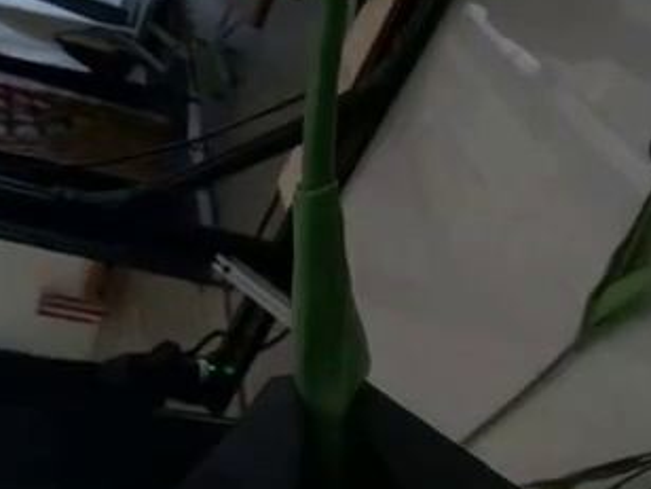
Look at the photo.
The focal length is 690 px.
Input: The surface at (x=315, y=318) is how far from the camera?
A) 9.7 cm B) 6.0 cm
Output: A) 9.7 cm
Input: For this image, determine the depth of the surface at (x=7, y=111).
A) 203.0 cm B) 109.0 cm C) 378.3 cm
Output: C) 378.3 cm
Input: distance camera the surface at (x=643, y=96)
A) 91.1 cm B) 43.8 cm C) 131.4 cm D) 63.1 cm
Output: B) 43.8 cm
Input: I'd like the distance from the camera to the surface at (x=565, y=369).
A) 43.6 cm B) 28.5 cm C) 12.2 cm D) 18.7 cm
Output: A) 43.6 cm
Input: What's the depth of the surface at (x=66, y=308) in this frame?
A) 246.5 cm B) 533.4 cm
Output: B) 533.4 cm
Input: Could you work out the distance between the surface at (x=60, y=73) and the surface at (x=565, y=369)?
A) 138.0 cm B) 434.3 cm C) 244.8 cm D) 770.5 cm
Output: B) 434.3 cm
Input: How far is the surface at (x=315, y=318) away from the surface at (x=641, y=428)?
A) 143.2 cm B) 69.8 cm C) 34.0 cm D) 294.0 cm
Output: C) 34.0 cm
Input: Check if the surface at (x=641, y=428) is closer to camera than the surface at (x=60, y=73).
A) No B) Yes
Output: B) Yes
